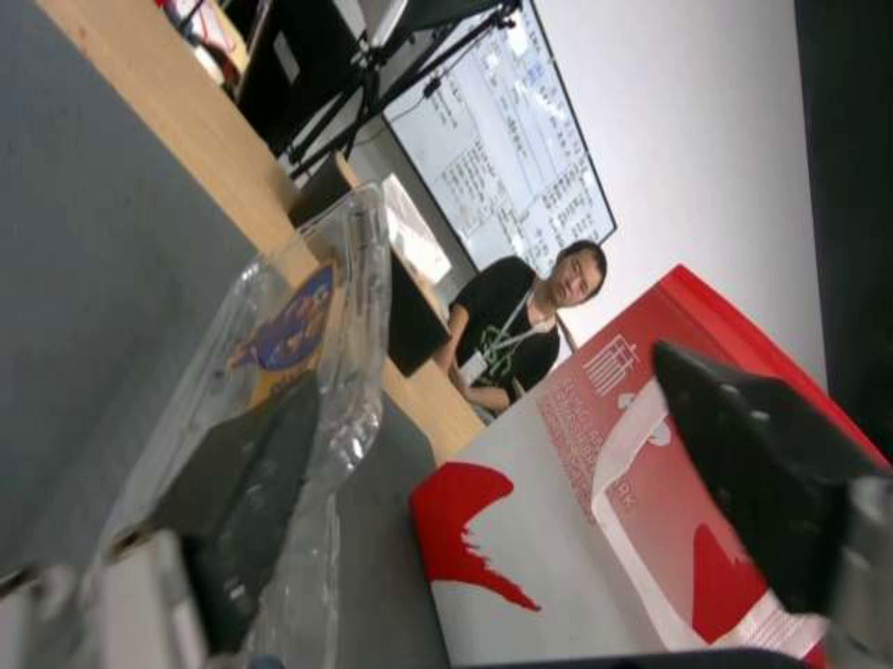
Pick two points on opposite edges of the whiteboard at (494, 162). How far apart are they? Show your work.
Actual span: about 80.3 cm
Opposite edges: (435, 199), (574, 115)
Apparent span = sqrt((574 - 435)^2 + (199 - 115)^2) = 162 px
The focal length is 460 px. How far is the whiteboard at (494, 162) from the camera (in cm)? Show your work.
Distance from the camera = focal length * actual span / apparent span = 460 * 80.3 / 162 = 228.0 cm
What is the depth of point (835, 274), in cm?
316.2
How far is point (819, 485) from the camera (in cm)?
7.5
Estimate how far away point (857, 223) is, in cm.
303.2
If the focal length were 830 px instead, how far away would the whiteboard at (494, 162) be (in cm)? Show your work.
Distance from the camera = focal length * actual span / apparent span = 830 * 80.3 / 162 = 411.4 cm
